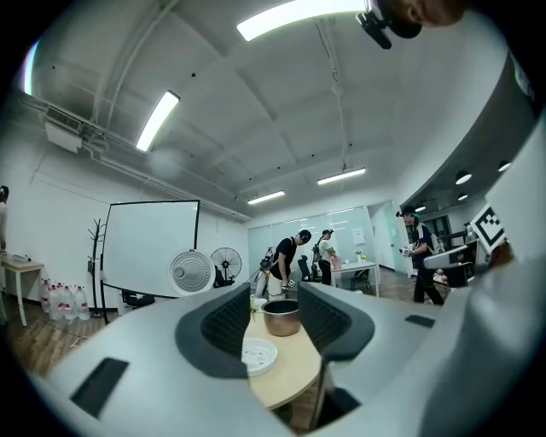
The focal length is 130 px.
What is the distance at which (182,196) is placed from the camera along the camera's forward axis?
9.332 feet

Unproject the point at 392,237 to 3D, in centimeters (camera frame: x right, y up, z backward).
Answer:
(374.0, -54.1, -314.2)

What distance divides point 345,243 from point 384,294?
1680 millimetres

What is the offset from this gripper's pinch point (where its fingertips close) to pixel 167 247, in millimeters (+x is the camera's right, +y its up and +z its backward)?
(-916, -177, -802)

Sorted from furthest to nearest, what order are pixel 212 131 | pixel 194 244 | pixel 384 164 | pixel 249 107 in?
pixel 384 164 → pixel 212 131 → pixel 249 107 → pixel 194 244

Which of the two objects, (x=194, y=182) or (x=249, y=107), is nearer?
(x=249, y=107)

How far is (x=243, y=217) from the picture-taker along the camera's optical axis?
4.75 meters

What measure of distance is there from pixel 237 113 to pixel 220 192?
2.57 m

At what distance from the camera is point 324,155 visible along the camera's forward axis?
10.534ft

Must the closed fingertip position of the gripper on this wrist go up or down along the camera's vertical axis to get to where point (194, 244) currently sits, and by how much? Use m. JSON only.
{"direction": "down", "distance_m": 0.152}

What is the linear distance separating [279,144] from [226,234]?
328.0 cm

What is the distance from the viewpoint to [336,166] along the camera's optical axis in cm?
342.5

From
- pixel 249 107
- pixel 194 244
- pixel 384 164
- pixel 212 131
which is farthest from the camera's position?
pixel 384 164

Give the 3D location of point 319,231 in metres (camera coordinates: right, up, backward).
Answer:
(1.448, -0.355, -3.878)

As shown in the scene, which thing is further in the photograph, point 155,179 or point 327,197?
point 327,197

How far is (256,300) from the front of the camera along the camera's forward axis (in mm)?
889

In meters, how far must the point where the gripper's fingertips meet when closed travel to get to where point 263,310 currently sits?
0.62

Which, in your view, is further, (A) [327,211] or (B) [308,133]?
(A) [327,211]

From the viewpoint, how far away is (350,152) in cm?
294.1

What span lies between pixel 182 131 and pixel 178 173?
112.1cm

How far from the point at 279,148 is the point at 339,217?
8.651ft

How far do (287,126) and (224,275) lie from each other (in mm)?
3826

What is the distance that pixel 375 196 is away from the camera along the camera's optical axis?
3.27 meters

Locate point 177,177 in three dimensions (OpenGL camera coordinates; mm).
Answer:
(-2465, 1101, -2790)

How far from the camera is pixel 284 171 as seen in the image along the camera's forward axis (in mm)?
3719

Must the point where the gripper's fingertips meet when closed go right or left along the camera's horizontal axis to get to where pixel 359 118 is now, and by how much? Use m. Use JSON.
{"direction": "right", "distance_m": 1.873}

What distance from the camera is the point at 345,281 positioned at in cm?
307.5
